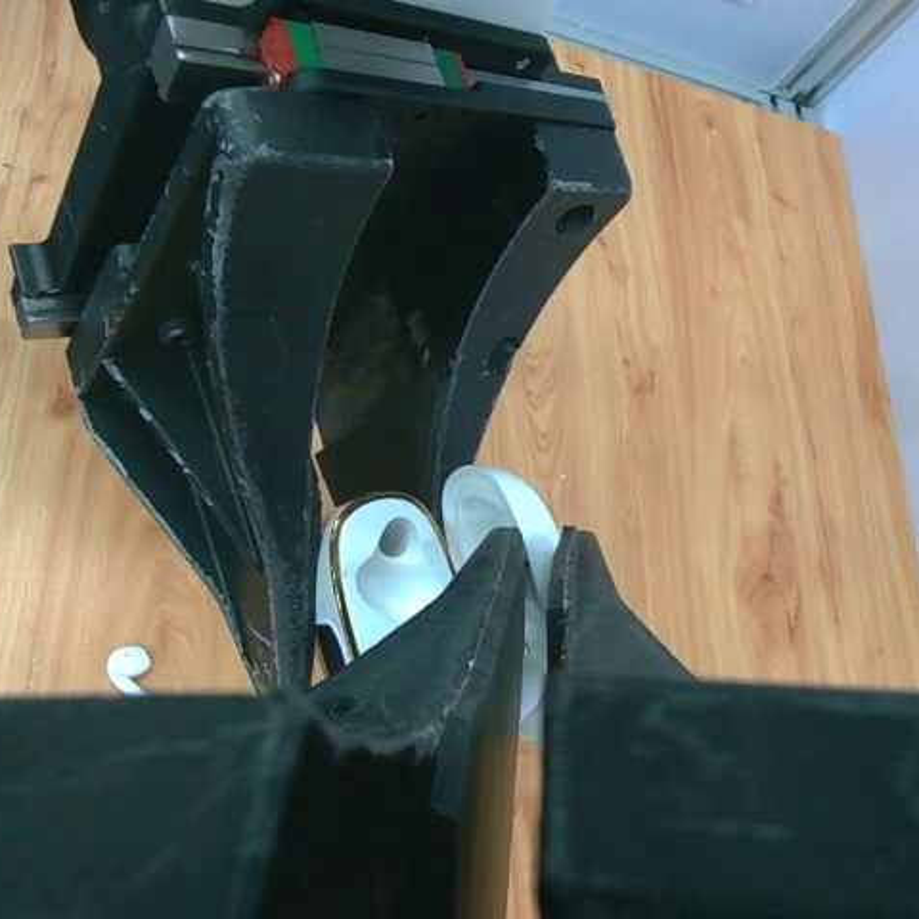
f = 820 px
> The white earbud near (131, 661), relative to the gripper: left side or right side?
Left
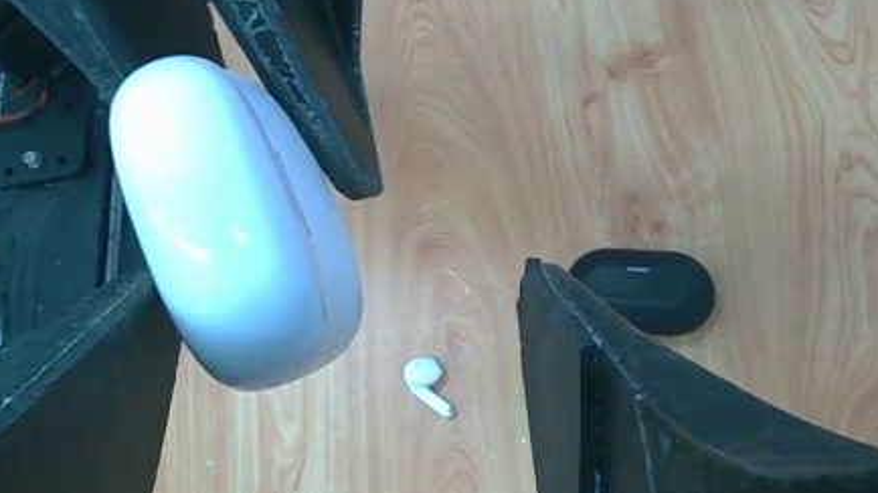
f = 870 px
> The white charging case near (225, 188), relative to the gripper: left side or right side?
Left
